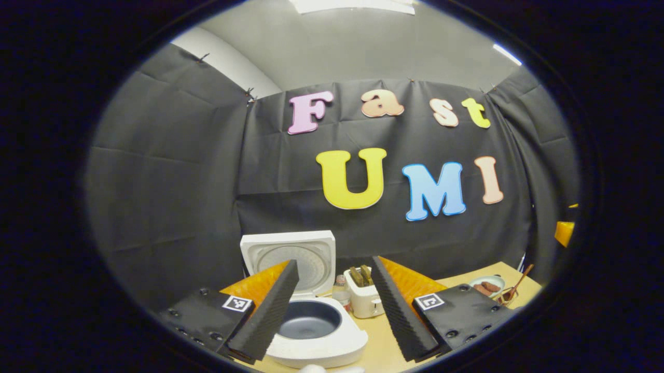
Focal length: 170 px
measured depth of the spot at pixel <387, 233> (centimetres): 75.4
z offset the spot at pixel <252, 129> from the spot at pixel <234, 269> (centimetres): 25.7
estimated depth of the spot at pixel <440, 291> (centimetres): 6.6
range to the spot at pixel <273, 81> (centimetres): 221.9
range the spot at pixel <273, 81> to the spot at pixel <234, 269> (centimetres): 312.1
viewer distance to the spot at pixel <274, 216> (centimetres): 86.6
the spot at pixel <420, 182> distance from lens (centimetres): 74.2
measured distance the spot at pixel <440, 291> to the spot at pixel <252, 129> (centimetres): 125.6
